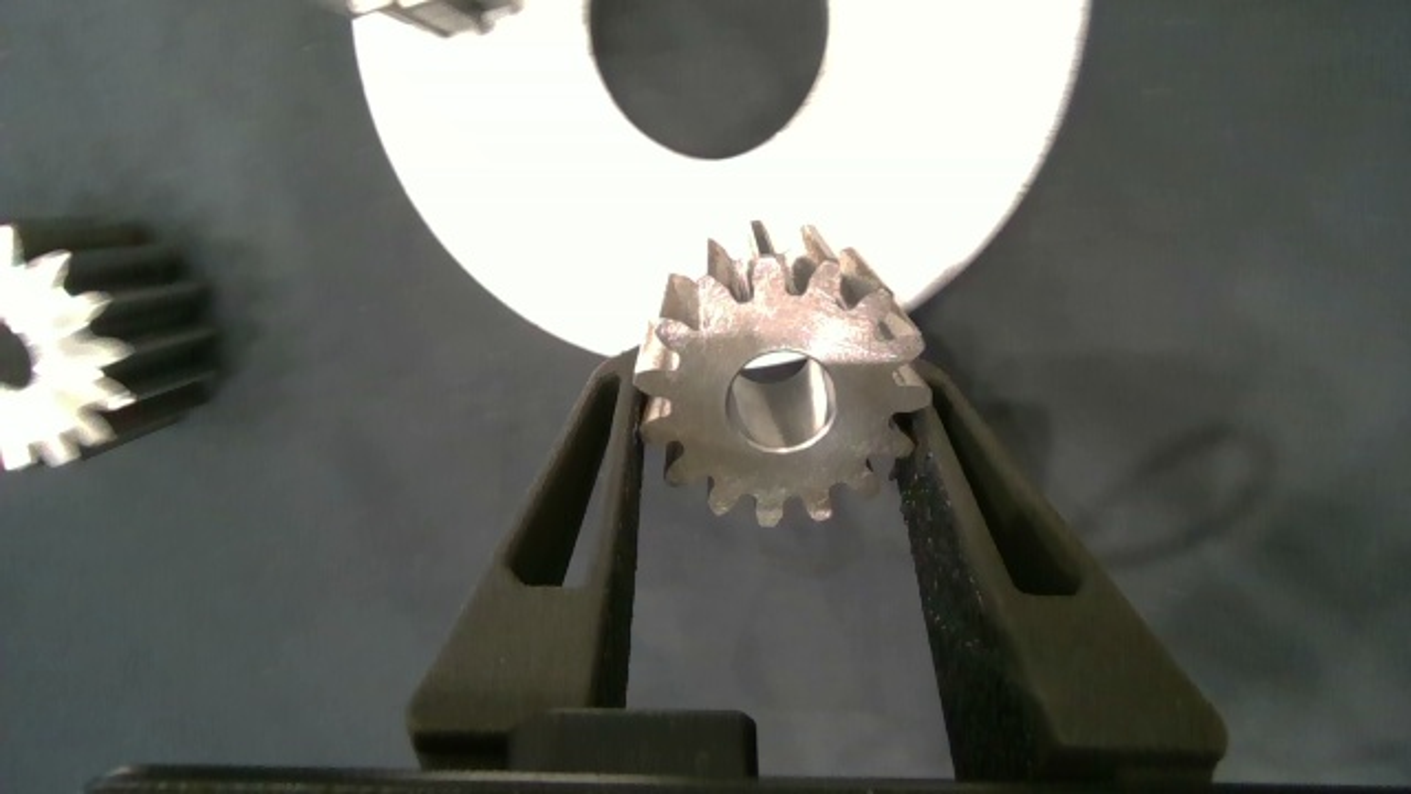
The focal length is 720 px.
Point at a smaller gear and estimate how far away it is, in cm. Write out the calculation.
Position in the image: (777, 473)
Edge pixels: (667, 476), (882, 284)
Apparent size = sqrt((882 - 667)^2 + (476 - 284)^2) = 288 px
True size ≈ 4.2 cm
Distance = focal length * true size / apparent size = 720 * 4.2 / 288 = 10.5 cm
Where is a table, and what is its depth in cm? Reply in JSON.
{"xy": [265, 574], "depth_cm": 18.8}
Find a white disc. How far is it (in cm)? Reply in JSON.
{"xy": [973, 179], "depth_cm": 14.7}
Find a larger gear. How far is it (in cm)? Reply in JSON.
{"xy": [65, 356], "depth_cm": 14.4}
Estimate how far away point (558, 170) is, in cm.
15.0
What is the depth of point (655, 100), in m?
0.149
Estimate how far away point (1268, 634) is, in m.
0.176
